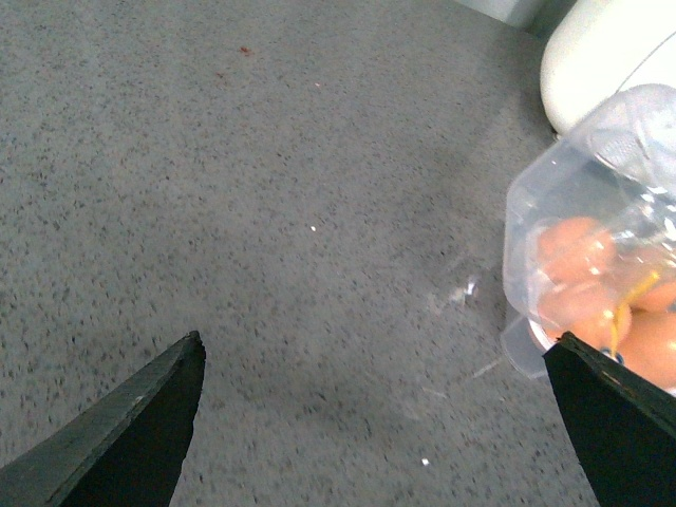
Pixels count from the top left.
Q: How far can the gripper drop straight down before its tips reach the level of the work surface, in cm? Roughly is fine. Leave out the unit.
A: 11
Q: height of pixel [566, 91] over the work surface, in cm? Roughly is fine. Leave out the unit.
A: 5
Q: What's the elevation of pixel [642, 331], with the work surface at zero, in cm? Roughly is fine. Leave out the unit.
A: 5
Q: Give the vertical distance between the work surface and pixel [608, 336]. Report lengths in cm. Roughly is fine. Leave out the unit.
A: 5
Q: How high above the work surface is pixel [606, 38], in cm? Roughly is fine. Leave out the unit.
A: 10
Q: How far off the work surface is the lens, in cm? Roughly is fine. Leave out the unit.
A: 20
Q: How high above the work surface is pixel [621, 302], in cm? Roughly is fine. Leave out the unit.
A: 6
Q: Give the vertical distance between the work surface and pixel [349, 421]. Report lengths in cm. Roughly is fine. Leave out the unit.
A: 0
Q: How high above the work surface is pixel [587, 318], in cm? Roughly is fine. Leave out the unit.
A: 5
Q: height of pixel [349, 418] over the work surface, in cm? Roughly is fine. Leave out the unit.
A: 0
